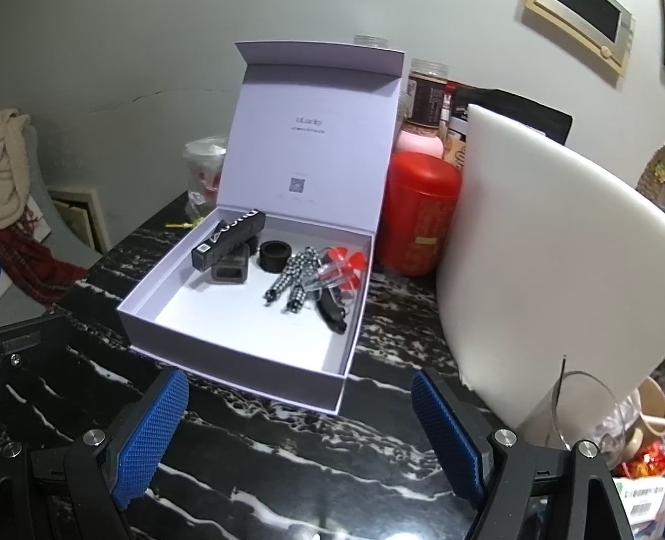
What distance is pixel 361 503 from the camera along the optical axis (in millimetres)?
206

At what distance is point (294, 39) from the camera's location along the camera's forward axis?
47.8 cm

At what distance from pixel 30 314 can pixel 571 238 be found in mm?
1080

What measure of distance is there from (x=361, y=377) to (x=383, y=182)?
238mm

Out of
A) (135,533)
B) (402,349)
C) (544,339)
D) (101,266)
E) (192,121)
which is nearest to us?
(135,533)

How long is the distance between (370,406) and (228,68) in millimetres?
631

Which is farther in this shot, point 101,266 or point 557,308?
point 101,266

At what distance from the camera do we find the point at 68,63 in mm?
530

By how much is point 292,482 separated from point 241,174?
0.375 metres

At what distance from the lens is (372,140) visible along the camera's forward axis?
1.287ft

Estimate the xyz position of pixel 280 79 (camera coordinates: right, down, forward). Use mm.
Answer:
(-68, -270, 397)

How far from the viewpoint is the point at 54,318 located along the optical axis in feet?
0.334

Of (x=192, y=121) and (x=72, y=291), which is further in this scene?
(x=192, y=121)

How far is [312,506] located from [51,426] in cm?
25.4

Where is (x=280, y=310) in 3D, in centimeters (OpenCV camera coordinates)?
(-5.9, 4.6, 36.2)

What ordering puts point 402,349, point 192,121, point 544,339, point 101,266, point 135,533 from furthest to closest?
point 192,121 > point 101,266 > point 402,349 > point 544,339 > point 135,533

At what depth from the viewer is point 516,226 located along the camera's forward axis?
25.2 cm

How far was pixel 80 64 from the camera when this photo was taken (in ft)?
1.746

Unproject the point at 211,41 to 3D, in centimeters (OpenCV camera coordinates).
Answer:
(-22.7, -46.4, 49.6)

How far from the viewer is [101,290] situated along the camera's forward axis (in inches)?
13.61

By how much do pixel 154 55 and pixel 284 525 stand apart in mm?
831

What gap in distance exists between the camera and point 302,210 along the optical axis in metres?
0.415

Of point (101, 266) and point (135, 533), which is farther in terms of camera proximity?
point (101, 266)
